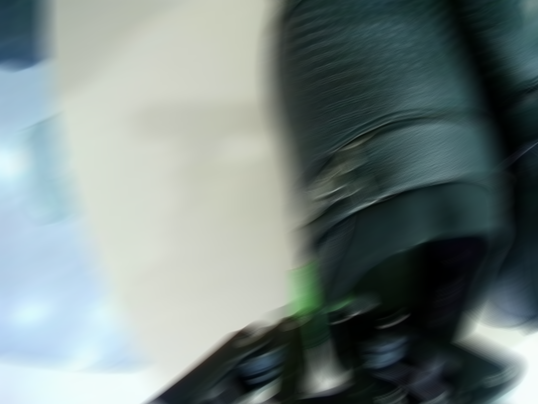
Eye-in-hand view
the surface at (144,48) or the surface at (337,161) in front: the surface at (337,161)
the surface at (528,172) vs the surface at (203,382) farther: the surface at (528,172)
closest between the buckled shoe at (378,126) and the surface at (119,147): the buckled shoe at (378,126)
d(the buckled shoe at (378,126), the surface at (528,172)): 8 cm
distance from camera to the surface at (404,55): 10 cm
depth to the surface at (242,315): 20 cm
